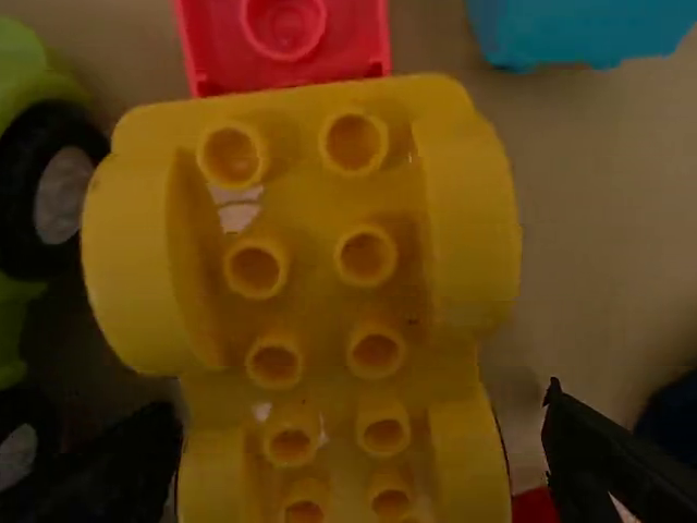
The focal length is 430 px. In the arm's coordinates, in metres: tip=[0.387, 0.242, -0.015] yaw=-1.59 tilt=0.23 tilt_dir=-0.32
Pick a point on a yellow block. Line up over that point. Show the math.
Yellow block: at (318, 320)
Spot straight below the gripper: (360, 420)
Gap right in the picture ≈ -0.009 m
Gap up in the picture ≈ 0.033 m
Picture right, in the arm's axes = (cos(yaw), sin(yaw)) = (cos(-1.59), sin(-1.59)) = (-0.019, -1.000)
Picture up, in the arm's axes = (-sin(yaw), cos(yaw)) = (1.000, -0.019)
Move = gap right × picture right + gap up × picture up = -0.009 × (-0.019, -1.000) + 0.033 × (1.000, -0.019) = (0.033, 0.008) m
Goal = tip + move = (0.387, 0.242) + (0.033, 0.008) = (0.420, 0.250) m
Distance to move = √(0.033² + 0.008²) = 0.034 m
Lined up before the move (within 0.02 m)? 0.034 ≥ 0.02, so no
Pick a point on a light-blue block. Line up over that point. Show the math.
Light-blue block: at (524, 35)
Spot straight below the gripper: (360, 420)
Gap right in the picture ≈ 0.026 m
Gap up in the picture ≈ 0.076 m
Picture right, in the arm's axes = (cos(yaw), sin(yaw)) = (cos(-1.59), sin(-1.59)) = (-0.019, -1.000)
Picture up, in the arm's axes = (-sin(yaw), cos(yaw)) = (1.000, -0.019)
Move = gap right × picture right + gap up × picture up = 0.026 × (-0.019, -1.000) + 0.076 × (1.000, -0.019) = (0.076, -0.027) m
Goal = tip + move = (0.387, 0.242) + (0.076, -0.027) = (0.463, 0.215) m
Distance to move = √(0.076² + (-0.027)²) = 0.081 m
Lined up before the move (within 0.02 m)? 0.081 ≥ 0.02, so no
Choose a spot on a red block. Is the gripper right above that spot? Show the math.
Red block: at (243, 44)
Spot straight below the gripper: (360, 420)
Gap right in the picture ≈ -0.019 m
Gap up in the picture ≈ 0.075 m
Picture right, in the arm's axes = (cos(yaw), sin(yaw)) = (cos(-1.59), sin(-1.59)) = (-0.019, -1.000)
Picture up, in the arm's axes = (-sin(yaw), cos(yaw)) = (1.000, -0.019)
Move = gap right × picture right + gap up × picture up = -0.019 × (-0.019, -1.000) + 0.075 × (1.000, -0.019) = (0.075, 0.018) m
Goal = tip + move = (0.387, 0.242) + (0.075, 0.018) = (0.462, 0.260) m
Distance to move = √(0.075² + 0.018²) = 0.077 m
Lined up (within 0.02 m)? 0.077 ≥ 0.02, so no
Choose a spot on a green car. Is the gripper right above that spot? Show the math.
Green car: at (51, 144)
Spot straight below the gripper: (360, 420)
Gap right in the picture ≈ -0.048 m
Gap up in the picture ≈ 0.059 m
Picture right, in the arm's axes = (cos(yaw), sin(yaw)) = (cos(-1.59), sin(-1.59)) = (-0.019, -1.000)
Picture up, in the arm's axes = (-sin(yaw), cos(yaw)) = (1.000, -0.019)
Move = gap right × picture right + gap up × picture up = -0.048 × (-0.019, -1.000) + 0.059 × (1.000, -0.019) = (0.060, 0.047) m
Goal = tip + move = (0.387, 0.242) + (0.060, 0.047) = (0.447, 0.289) m
Distance to move = √(0.060² + 0.047²) = 0.076 m
Lined up (within 0.02 m)? 0.076 ≥ 0.02, so no
